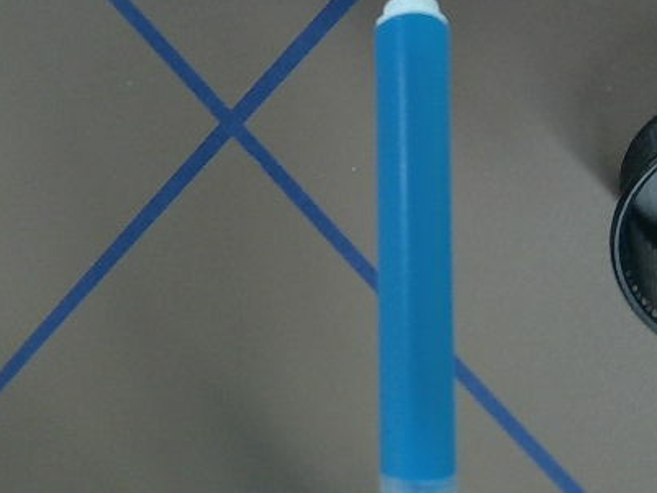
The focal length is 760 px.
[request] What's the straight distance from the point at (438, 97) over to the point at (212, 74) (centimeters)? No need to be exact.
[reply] 30 centimeters
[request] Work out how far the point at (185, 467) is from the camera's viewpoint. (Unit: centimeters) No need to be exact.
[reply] 52 centimeters
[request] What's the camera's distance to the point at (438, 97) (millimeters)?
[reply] 147 millimeters
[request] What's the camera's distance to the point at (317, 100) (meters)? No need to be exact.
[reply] 0.41 meters
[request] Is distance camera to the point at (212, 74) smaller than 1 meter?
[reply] yes
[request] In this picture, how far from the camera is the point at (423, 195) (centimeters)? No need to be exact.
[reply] 15 centimeters
